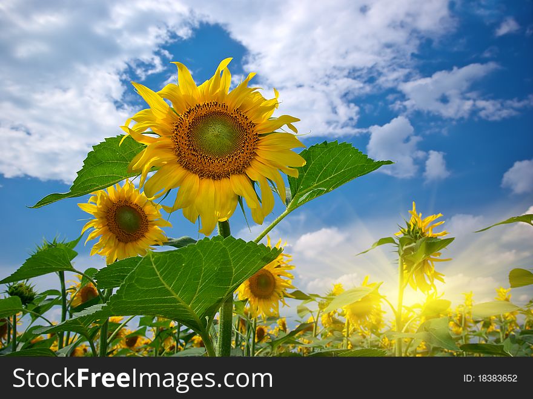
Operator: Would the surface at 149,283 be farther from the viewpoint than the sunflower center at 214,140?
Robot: No.
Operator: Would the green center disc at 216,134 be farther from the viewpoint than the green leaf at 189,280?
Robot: Yes.
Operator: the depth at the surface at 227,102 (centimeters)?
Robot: The surface at 227,102 appears at a camera distance of 91.4cm.
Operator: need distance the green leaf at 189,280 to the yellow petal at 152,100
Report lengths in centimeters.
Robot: The straight-line distance between the green leaf at 189,280 and the yellow petal at 152,100 is 29.0cm.
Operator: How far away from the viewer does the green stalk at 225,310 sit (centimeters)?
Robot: The estimated depth of the green stalk at 225,310 from the camera is 84.8cm.
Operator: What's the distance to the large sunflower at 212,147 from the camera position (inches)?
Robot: The distance from the camera to the large sunflower at 212,147 is 36.6in.
